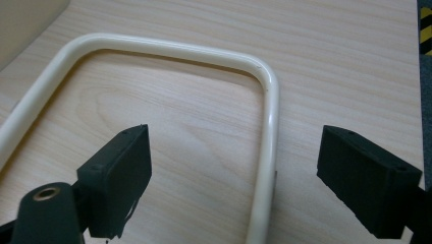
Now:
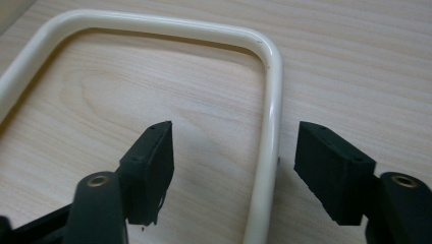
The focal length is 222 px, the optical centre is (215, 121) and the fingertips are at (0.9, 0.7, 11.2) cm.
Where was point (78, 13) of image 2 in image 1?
[95, 36]
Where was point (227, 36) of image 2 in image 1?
[230, 60]
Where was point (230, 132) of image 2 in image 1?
[233, 147]
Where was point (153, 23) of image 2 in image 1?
[162, 47]
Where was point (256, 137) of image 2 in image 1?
[255, 152]
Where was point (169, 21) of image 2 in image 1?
[177, 46]
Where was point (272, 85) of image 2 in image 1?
[270, 103]
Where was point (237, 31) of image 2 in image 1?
[238, 56]
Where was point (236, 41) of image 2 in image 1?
[238, 65]
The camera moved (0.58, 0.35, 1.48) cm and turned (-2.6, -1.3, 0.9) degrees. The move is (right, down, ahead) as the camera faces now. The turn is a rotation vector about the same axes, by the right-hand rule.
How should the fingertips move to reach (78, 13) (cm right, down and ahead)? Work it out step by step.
In image 1: (95, 36)
Lens distortion: small
Corrected for the turn = (95, 36) rotated by (2.6, 1.3, -0.9) degrees = (98, 27)
Parallax in x = 98 - 78 = 20 px
Pixels from centre = 98 - 215 = -117 px
Depth = (focal length · move right - pixels from centre · move ahead) / parallax = (222 · 0.58 - (-117) · 1.48) / 20 = (128.76 - (-173.16)) / 20 = 301.92 / 20 = 15.1 cm
Right of the camera = (x - centre x) · depth / focal length = (78 - 215) · 15.1 / 222 = -9.3 cm
Down from the camera = (y - centre y) · depth / focal length = (13 - 121) · 15.1 / 222 = -7.3 cm
From the fingertips = (right, down, depth) - fingertips = (-9.3, -7.3, 15.1) - (0.9, 0.7, 11.2) = (-10.2, -8.0, 3.9) cm
Is that point where the fingertips would close? no
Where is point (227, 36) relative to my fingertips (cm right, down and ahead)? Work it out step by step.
In image 1: (230, 60)
Lens distortion: small
Corrected for the turn = (230, 60) rotated by (2.6, 1.3, -0.9) degrees = (234, 49)
Parallax in y = 49 - 36 = 13 px
Pixels from centre = 49 - 121 = -72 px
Depth = (focal length · move down - pixels from centre · move ahead) / parallax = (222 · 0.35 - (-72) · 1.48) / 13 = (77.7 - (-106.56)) / 13 = 184.26 / 13 = 14.2 cm
Right of the camera = (x - centre x) · depth / focal length = (227 - 215) · 14.2 / 222 = 0.8 cm
Down from the camera = (y - centre y) · depth / focal length = (36 - 121) · 14.2 / 222 = -5.4 cm
From the fingertips = (right, down, depth) - fingertips = (0.8, -5.4, 14.2) - (0.9, 0.7, 11.2) = (-0.1, -6.1, 3.0) cm
Is that point where the fingertips would close? no
